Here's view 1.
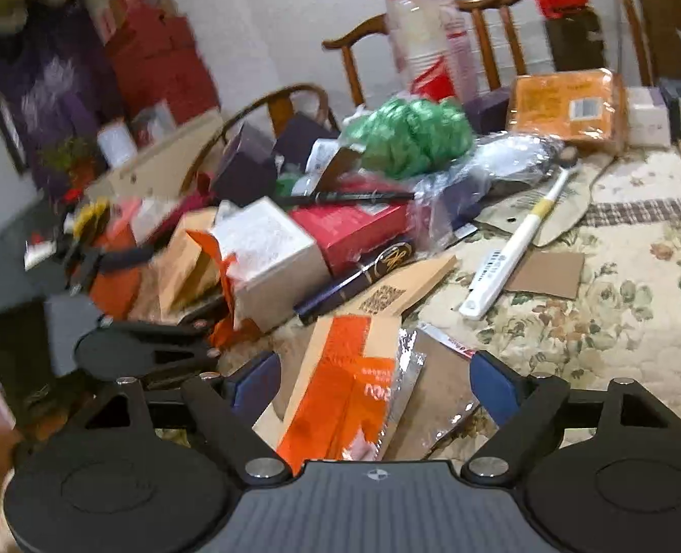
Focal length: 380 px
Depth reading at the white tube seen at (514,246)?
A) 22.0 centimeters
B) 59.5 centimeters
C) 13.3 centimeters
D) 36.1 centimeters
A
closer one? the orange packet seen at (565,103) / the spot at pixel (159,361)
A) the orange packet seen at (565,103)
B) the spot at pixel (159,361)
B
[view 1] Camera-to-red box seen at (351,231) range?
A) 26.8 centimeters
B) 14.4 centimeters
A
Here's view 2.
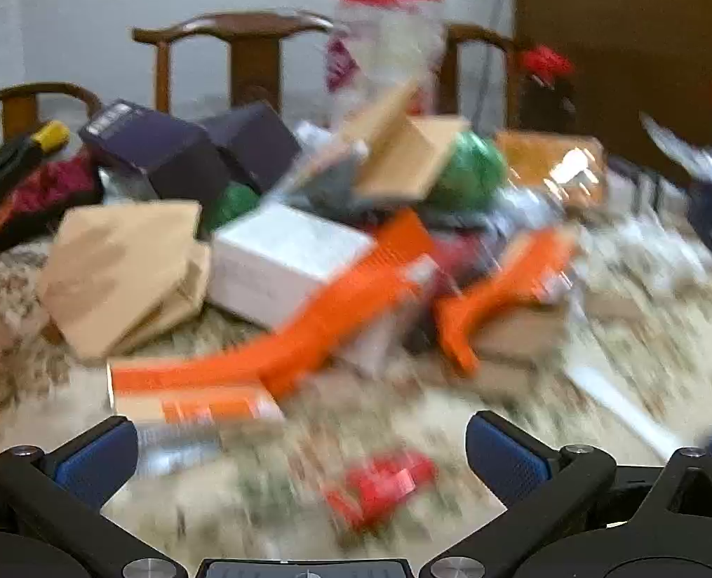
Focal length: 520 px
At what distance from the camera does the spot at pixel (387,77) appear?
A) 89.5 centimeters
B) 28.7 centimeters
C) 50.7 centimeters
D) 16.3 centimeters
C
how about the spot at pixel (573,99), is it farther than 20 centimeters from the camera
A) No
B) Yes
B
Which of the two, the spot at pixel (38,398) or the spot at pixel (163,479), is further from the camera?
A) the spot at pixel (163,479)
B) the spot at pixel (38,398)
B
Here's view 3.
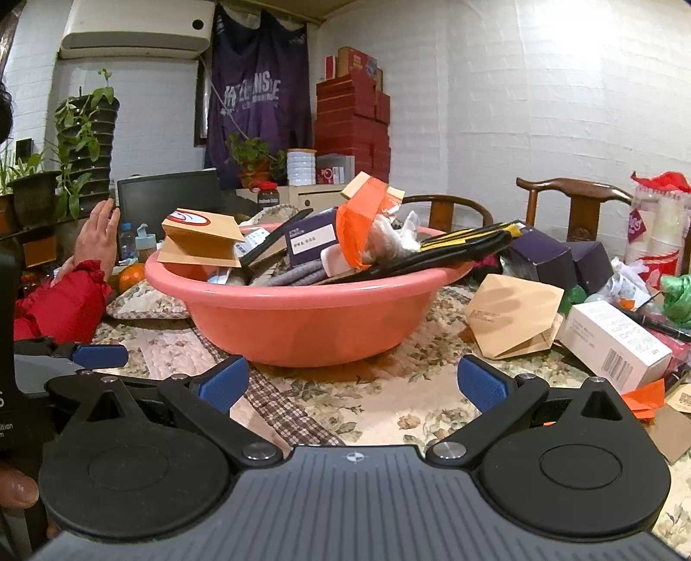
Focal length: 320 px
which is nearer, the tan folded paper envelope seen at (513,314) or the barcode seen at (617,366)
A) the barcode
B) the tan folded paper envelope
A
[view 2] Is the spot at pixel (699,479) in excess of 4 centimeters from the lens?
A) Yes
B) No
A
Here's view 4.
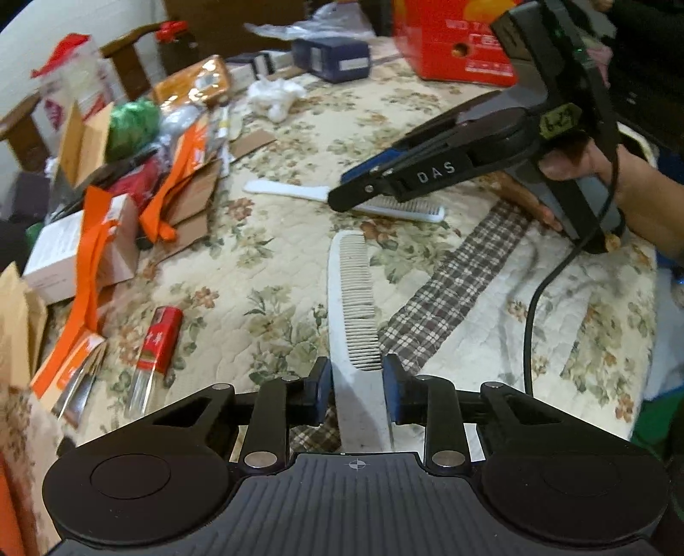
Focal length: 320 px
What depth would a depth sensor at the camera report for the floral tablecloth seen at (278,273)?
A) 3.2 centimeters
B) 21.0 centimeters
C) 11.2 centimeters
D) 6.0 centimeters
B
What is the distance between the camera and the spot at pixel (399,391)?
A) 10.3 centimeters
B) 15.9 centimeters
A
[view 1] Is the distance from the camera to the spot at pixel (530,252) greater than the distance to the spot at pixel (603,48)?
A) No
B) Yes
A
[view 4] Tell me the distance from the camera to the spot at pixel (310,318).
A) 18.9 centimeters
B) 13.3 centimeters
A
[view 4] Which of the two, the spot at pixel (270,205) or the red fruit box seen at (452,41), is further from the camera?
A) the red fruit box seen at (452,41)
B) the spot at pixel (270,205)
A
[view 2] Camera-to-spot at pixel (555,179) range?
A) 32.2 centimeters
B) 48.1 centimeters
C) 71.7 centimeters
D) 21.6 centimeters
B
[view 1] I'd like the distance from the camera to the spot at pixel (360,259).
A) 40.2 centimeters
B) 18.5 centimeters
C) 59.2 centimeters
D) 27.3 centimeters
D
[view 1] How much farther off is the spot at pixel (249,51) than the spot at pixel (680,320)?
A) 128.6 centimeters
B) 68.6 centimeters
A
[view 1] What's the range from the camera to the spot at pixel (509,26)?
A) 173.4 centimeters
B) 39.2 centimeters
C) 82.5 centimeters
C
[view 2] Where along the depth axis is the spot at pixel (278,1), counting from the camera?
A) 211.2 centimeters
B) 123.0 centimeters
B
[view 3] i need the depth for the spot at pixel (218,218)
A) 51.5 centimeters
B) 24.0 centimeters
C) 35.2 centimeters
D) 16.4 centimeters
C
